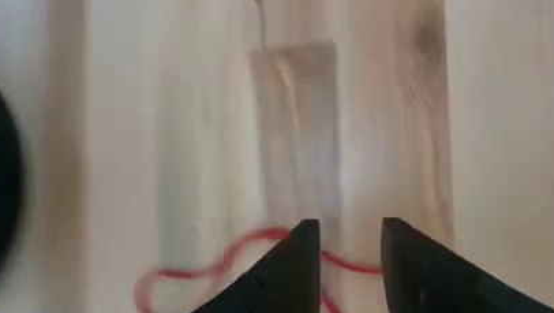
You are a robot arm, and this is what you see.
Where along the depth axis is the spot at x=334, y=148, counting from the camera? In inches, please.
Approximately 7.1 inches.

which is deeper the spot at x=17, y=51 or the spot at x=143, y=274
Probably the spot at x=17, y=51.

What is the direct line distance between the spot at x=334, y=148 and the spot at x=143, y=274? In inches, please.
approx 4.4 inches

Along the viewing direction, how far away is the spot at x=330, y=243? In inches, please.
Around 7.1 inches.

Could you estimate how far the spot at x=42, y=220 is from the camera? In inches, please.
About 9.5 inches.

What distance is the spot at x=120, y=204 from the camera at? In inches, please.
8.7 inches.

How far from the spot at x=17, y=51 is the spot at x=259, y=193? In inches, please.
Roughly 6.5 inches.

What is the distance between the camera and the spot at x=259, y=193? In inches, please.
It's about 7.6 inches away.

